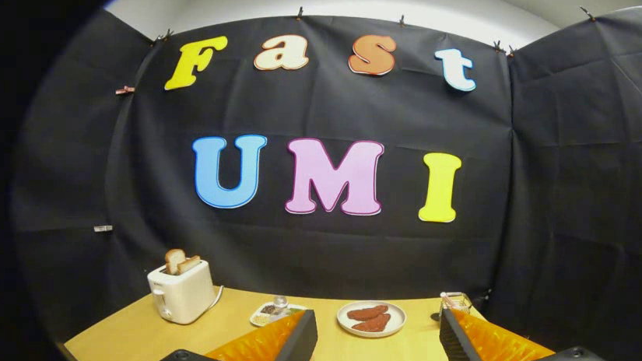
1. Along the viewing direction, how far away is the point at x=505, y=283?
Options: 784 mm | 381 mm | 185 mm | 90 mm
784 mm
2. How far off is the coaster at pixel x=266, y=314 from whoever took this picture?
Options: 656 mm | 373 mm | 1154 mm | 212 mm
656 mm
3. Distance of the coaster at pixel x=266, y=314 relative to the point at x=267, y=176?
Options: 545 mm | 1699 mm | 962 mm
545 mm
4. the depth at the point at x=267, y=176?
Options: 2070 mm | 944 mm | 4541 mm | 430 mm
944 mm
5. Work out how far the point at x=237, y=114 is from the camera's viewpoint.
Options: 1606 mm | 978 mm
978 mm
